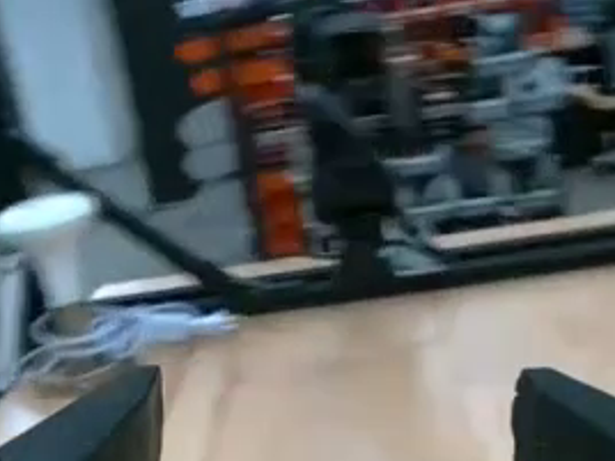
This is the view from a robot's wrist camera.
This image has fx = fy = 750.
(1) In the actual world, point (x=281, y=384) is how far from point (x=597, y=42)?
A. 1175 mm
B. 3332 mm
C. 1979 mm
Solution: C. 1979 mm
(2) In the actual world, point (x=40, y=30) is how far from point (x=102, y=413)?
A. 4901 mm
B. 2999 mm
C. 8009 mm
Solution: A. 4901 mm
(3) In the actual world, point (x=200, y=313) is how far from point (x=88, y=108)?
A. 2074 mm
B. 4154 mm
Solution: B. 4154 mm
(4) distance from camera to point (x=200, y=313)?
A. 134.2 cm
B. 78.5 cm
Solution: B. 78.5 cm
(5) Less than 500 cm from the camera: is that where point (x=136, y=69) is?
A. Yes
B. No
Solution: A. Yes
